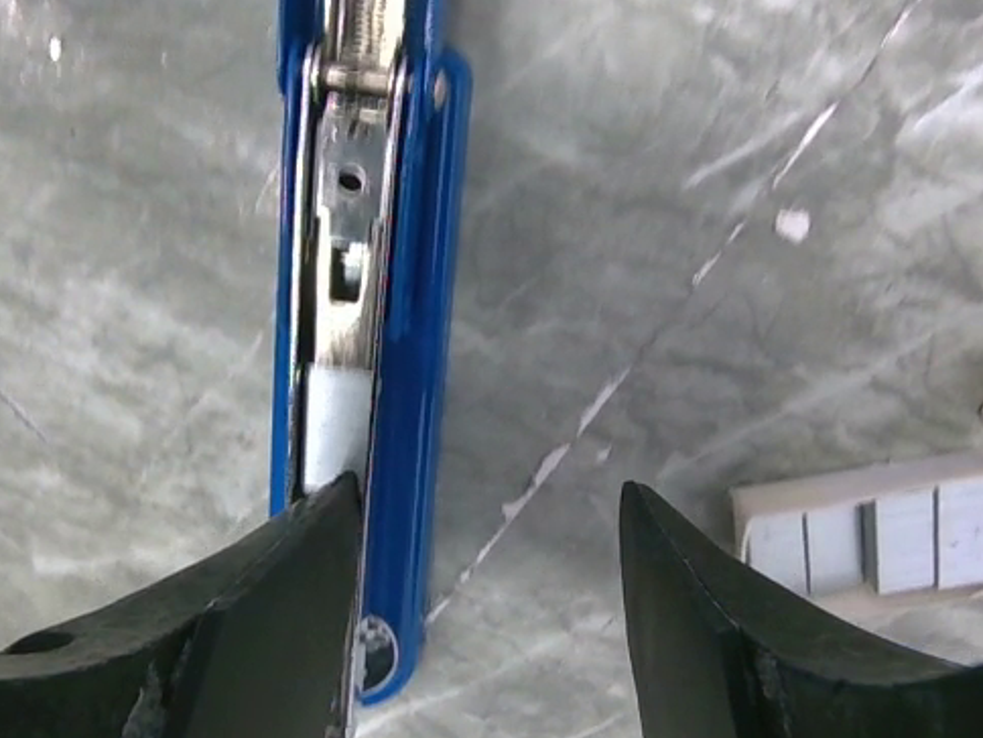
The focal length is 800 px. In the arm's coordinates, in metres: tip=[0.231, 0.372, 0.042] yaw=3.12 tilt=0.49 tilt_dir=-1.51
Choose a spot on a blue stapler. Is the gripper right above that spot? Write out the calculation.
Blue stapler: pixel (374, 88)
Going straight down, the gripper lands at: (496, 434)
Error right in the image ≈ -0.017 m
Error up in the image ≈ 0.072 m
Image right, in the arm's axes = (cos(yaw), sin(yaw)) = (cos(3.12), sin(3.12)) = (-1.000, 0.022)
Image up, in the arm's axes = (-sin(yaw), cos(yaw)) = (-0.022, -1.000)
Move = error right × image right + error up × image up = -0.017 × (-1.000, 0.022) + 0.072 × (-0.022, -1.000) = (0.015, -0.072) m
Goal = tip + move = (0.231, 0.372) + (0.015, -0.072) = (0.246, 0.300) m
Length of the move = √(0.015² + (-0.072)²) = 0.074 m
Lined up (within 0.02 m)? 0.074 ≥ 0.02, so no
